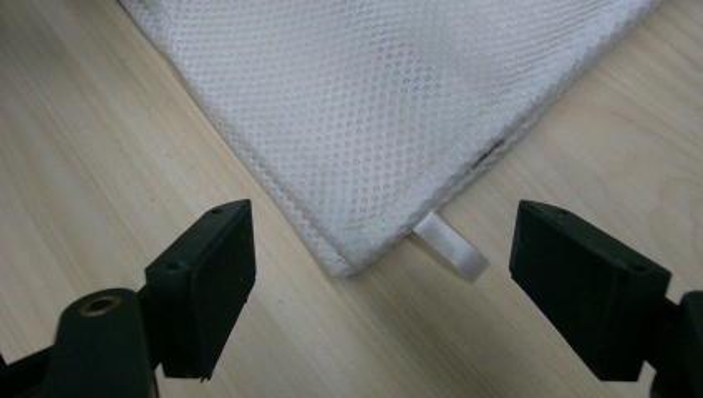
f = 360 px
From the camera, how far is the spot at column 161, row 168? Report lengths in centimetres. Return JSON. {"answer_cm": 16.6}
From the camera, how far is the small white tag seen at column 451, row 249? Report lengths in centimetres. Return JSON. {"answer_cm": 14.2}
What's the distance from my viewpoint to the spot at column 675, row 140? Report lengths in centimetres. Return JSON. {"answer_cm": 13.8}
